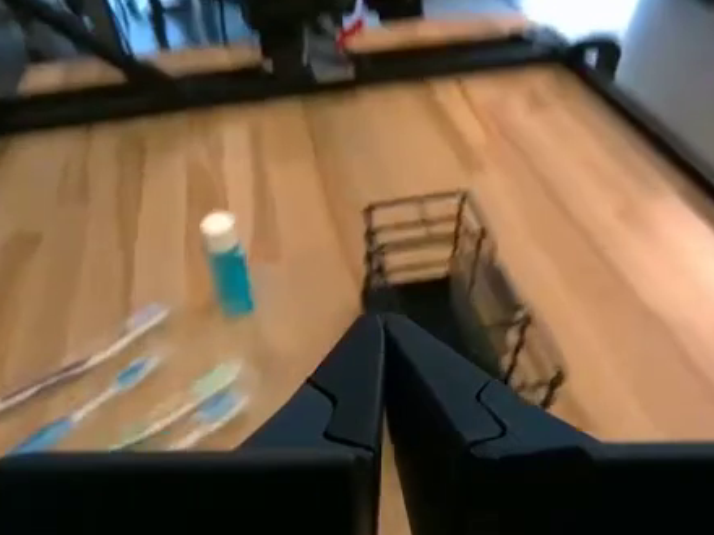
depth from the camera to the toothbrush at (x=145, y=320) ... 412 mm
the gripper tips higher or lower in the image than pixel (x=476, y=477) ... higher
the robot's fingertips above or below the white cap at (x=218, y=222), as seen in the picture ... below
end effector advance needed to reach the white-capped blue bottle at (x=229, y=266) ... 258 mm
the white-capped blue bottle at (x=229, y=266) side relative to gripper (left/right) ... left
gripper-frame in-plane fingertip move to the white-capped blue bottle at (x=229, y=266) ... left: 90 mm / down: 89 mm
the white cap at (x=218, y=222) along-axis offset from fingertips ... 252 mm
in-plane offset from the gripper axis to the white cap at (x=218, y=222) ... left: 94 mm / down: 54 mm
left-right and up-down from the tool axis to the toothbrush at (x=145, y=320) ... left: 162 mm / down: 139 mm
